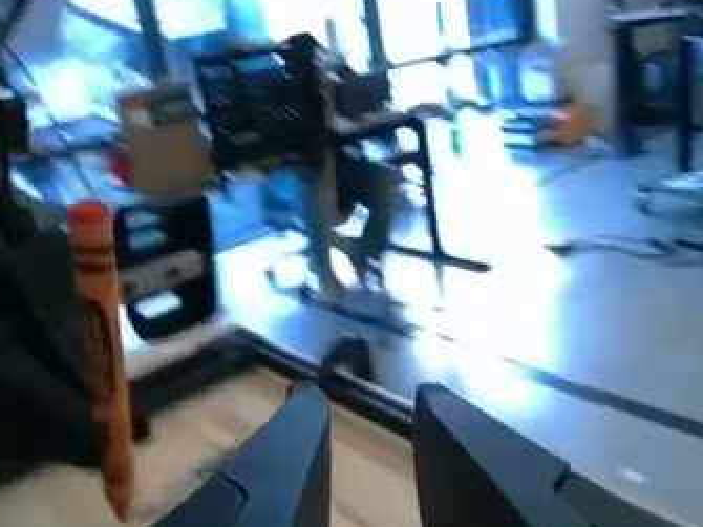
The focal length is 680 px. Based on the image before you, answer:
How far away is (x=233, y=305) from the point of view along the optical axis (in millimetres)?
3377

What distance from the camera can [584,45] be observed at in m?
5.395

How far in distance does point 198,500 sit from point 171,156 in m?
2.322

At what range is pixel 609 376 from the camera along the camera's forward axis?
227.6 centimetres

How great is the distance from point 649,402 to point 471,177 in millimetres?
3005

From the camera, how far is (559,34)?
5.287m

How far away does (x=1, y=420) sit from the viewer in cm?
17.6

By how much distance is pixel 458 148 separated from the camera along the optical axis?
5201mm

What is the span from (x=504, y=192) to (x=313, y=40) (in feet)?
7.607

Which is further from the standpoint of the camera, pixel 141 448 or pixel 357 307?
pixel 357 307

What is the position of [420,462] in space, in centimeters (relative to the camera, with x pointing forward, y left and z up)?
(9.8, -1.0, -2.9)

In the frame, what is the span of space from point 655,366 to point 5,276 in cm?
237.9

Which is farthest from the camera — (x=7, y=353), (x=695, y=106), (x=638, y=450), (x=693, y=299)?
(x=695, y=106)

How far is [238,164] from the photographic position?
236.5 cm

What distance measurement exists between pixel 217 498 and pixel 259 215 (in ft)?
11.815

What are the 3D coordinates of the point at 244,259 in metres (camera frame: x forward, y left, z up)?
(3.798, 0.603, 0.021)

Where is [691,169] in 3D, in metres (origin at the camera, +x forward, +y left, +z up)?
(3.736, -1.803, 0.498)

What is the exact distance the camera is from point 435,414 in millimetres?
92

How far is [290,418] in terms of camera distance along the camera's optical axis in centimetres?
8.9

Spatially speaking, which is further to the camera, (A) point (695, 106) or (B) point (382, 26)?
(B) point (382, 26)

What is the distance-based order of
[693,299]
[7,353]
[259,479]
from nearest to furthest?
[259,479] < [7,353] < [693,299]

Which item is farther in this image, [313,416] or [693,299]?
[693,299]

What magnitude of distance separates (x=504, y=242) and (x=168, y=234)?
3.439m
